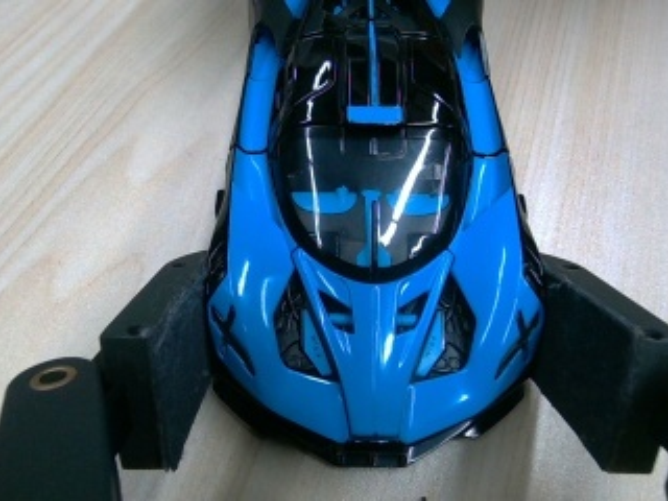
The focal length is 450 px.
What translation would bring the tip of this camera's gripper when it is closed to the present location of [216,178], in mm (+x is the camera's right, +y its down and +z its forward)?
(-42, -28, 15)

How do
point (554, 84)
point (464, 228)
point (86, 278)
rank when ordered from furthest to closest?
point (554, 84), point (86, 278), point (464, 228)

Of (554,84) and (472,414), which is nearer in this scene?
(472,414)

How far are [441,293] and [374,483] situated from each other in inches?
1.79

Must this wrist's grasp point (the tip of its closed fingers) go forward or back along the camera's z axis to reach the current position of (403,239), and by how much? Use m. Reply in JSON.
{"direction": "back", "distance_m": 0.031}

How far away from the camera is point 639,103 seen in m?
0.144

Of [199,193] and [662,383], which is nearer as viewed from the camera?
[662,383]

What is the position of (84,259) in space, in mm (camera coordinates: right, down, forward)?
(-65, 2, 117)

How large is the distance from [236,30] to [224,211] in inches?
3.84

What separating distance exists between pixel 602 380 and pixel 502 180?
39 mm

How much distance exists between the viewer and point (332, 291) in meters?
0.079

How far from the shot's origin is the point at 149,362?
0.061 metres

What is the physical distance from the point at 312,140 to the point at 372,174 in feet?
0.044

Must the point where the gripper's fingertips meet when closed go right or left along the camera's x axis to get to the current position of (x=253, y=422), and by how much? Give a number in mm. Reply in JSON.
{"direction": "left", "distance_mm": 24}

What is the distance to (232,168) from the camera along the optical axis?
0.091 meters

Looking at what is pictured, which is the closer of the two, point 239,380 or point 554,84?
point 239,380

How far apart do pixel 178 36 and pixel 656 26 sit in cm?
16.8

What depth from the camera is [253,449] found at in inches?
3.85

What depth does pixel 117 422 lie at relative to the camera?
0.063 metres

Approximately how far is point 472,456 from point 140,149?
0.120 meters

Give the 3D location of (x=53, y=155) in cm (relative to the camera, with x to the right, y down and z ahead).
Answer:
(-8.3, -2.8, 13.2)

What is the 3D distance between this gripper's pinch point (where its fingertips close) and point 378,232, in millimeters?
32

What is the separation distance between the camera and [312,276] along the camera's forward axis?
8.0cm

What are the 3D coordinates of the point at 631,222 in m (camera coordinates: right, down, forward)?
(0.081, -0.008, 0.124)

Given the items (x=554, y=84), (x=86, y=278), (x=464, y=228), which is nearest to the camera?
(x=464, y=228)

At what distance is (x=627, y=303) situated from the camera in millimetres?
71

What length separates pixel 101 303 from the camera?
0.367 ft
